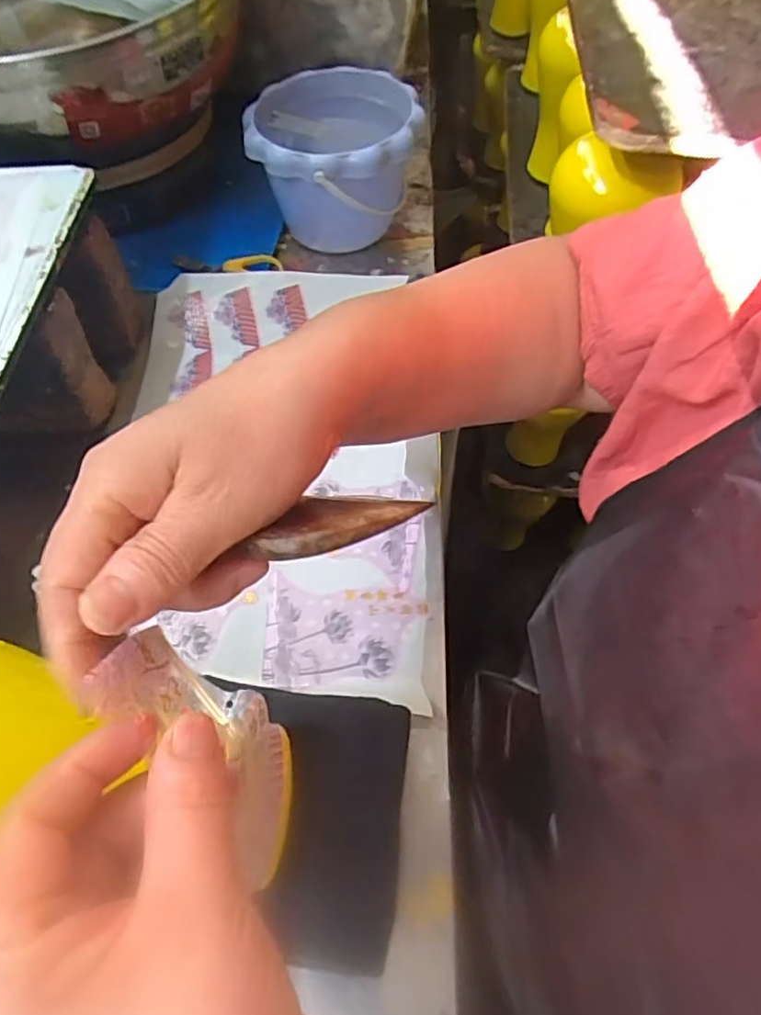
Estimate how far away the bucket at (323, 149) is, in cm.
61.4
